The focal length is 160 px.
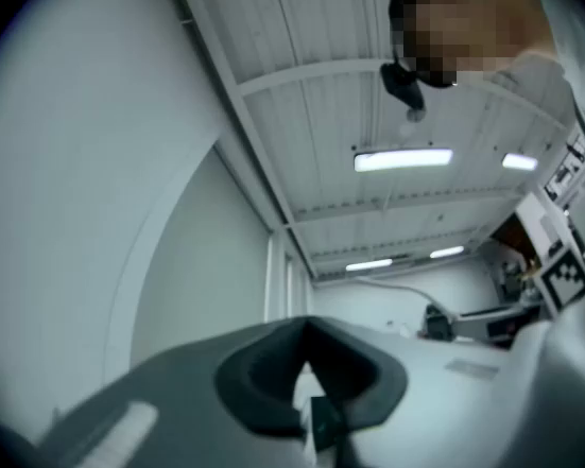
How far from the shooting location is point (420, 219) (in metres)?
2.619

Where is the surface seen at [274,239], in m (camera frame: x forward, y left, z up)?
(2.313, 0.263, -0.077)

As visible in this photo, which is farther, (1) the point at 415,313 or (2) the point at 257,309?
(1) the point at 415,313

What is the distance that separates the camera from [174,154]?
0.676 metres

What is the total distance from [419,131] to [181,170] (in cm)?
223.0

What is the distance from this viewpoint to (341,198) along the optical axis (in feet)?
7.442

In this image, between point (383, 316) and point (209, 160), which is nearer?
point (209, 160)

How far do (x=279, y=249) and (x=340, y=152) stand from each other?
57.76 inches

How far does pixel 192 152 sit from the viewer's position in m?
0.803

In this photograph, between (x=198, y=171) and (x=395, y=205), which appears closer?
(x=198, y=171)

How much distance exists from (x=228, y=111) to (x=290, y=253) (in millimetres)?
2409

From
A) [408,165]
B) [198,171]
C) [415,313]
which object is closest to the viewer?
[198,171]

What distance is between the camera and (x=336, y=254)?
372.2 centimetres

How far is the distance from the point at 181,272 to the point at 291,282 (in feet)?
7.362

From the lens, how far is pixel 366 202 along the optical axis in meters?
2.310

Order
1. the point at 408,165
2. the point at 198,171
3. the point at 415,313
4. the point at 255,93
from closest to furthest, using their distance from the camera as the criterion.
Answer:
the point at 198,171
the point at 255,93
the point at 408,165
the point at 415,313

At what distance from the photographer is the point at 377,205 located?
2233 mm

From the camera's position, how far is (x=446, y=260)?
3.697 meters

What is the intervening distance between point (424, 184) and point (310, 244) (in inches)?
93.56

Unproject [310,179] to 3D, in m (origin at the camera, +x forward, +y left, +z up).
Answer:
(1.993, -0.228, 0.700)

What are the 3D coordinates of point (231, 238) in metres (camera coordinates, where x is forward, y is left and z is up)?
(1.378, 0.536, -0.036)

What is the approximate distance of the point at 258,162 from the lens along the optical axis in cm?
174.4

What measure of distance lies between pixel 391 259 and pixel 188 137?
4457 mm
